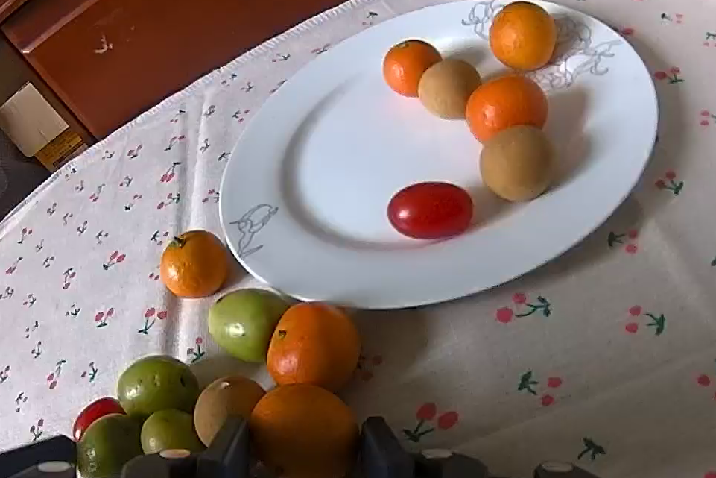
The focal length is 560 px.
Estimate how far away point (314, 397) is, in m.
0.141
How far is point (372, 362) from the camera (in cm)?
18.7
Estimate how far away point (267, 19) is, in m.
0.365
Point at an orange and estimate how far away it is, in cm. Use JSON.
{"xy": [306, 432], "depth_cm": 13.5}
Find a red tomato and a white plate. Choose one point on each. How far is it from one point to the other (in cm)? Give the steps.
Red tomato: at (431, 209), depth ≈ 18.9 cm
White plate: at (280, 186), depth ≈ 25.8 cm
Difference across the image ≈ 5.9 cm
Depth difference = 25.8 - 18.9 = 6.9 cm
Total distance = sqrt(difference across the image^2 + depth difference^2) = sqrt(5.9^2 + 6.9^2) = 9.1 cm
